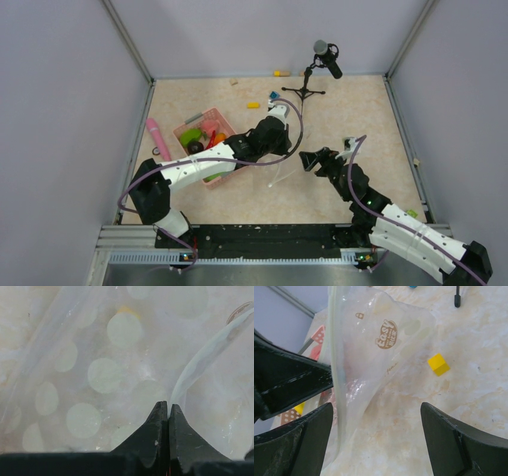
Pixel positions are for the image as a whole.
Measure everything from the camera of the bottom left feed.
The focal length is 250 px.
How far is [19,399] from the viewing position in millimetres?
290

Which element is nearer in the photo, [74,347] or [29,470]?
[29,470]

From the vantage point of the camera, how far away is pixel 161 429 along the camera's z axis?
10.1cm

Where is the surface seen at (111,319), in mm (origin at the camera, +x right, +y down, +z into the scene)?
(-18, -76, 312)

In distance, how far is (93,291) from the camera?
31.0 cm

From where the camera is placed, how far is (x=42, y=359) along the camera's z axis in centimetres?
29.6

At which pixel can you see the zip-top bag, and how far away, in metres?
[109,372], 0.308 metres

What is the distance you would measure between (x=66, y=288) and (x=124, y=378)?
4.92 inches

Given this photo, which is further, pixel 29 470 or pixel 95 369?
pixel 95 369

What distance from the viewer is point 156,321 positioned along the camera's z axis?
12.71 inches

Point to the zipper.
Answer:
[219,342]

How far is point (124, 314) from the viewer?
0.316 meters

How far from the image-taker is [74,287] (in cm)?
30.6

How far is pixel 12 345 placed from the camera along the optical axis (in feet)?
0.954

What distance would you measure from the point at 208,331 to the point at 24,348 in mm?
227

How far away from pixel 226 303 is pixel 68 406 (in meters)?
0.247

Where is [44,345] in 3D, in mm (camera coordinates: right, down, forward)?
(-91, -40, 297)

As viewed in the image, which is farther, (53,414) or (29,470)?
(53,414)

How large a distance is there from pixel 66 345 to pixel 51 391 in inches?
2.19
